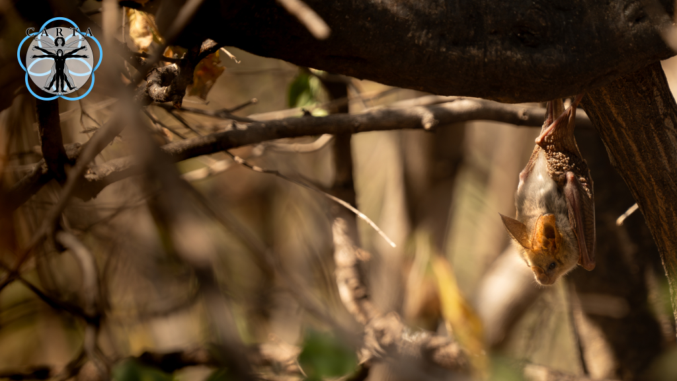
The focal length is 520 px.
From the hanging bat @ (555, 201) to the thick tree branch @ (293, 131) it is 15 cm.
Measured across, the hanging bat comes to 4 cm.
Based on the photo, the length of the hanging bat is estimated at 10 cm.
